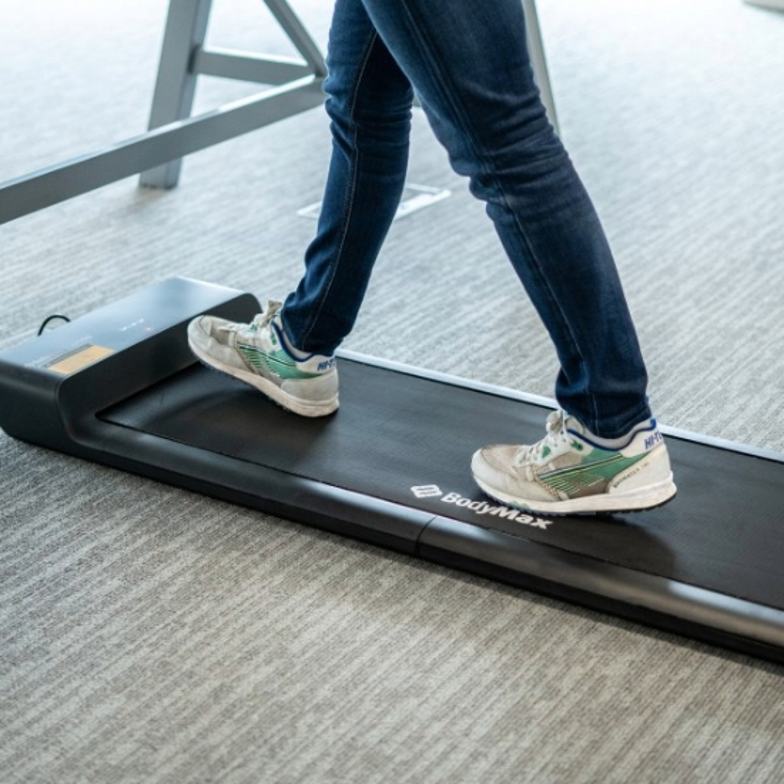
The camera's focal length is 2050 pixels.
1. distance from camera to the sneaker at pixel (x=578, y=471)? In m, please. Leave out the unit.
2.75
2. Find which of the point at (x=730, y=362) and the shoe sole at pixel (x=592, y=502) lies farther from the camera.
point at (x=730, y=362)
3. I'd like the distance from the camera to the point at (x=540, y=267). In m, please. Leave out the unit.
2.58
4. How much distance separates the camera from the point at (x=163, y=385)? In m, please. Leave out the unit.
3.18
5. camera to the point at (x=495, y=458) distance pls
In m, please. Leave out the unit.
2.83
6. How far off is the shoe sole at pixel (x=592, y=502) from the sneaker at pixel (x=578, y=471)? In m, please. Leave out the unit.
0.05
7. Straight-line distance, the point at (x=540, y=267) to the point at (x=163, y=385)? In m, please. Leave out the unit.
0.82
